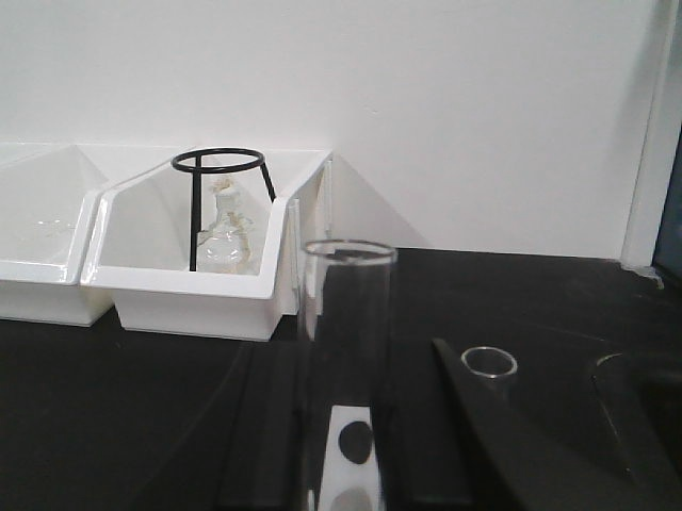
Q1. At what distance from the camera does the rack seen at (196, 213) appear (cm)? No need to be exact. Say it as you would aloud.
A1. forty-six centimetres

Q2. What's the camera's distance to the point at (93, 294) (cm)? No need to be exact. Say it as you would aloud.
A2. forty-five centimetres

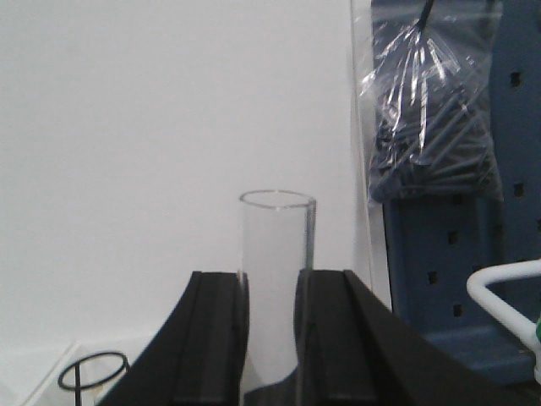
Q3. At what distance from the camera does the plastic bag seen at (431, 110) appear (cm)? No need to be exact. Say it as you would aloud.
A3. fifty-six centimetres

Q4. What's the camera's distance to the point at (62, 123) (cm)? No need to be exact. Say it as you would aloud.
A4. sixty-one centimetres

